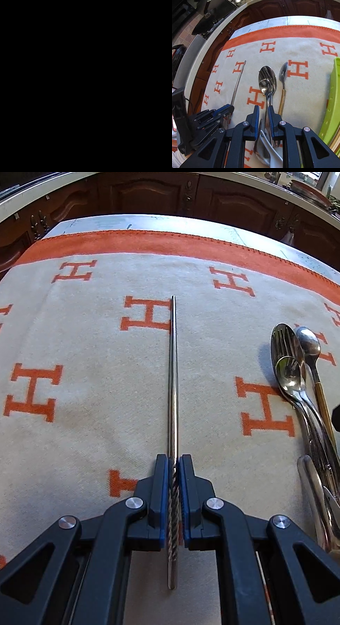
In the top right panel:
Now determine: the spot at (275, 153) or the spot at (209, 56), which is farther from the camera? the spot at (209, 56)
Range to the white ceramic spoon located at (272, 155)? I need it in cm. 11.1 cm
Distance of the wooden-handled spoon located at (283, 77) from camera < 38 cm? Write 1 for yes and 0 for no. 1
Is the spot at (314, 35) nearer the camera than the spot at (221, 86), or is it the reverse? the spot at (314, 35)
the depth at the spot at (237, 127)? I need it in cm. 6.9 cm
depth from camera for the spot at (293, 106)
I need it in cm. 13.2 cm
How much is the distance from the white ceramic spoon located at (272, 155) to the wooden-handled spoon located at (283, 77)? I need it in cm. 16.9 cm
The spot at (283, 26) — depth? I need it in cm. 21.9 cm
